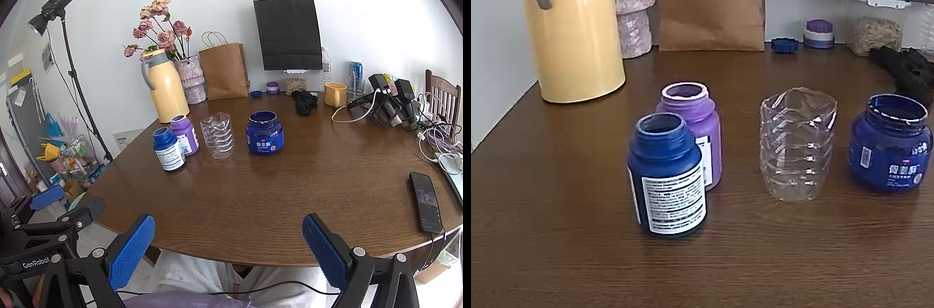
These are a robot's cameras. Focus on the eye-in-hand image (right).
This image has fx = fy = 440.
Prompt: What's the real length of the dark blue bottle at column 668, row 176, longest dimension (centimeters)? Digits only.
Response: 11

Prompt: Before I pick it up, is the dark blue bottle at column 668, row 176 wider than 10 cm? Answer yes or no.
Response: No.

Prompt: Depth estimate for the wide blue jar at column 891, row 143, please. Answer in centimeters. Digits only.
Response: 39

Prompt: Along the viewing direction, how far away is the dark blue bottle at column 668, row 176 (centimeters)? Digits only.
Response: 34

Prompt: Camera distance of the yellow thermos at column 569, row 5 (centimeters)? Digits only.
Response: 54

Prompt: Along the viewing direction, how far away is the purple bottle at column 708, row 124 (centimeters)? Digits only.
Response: 39

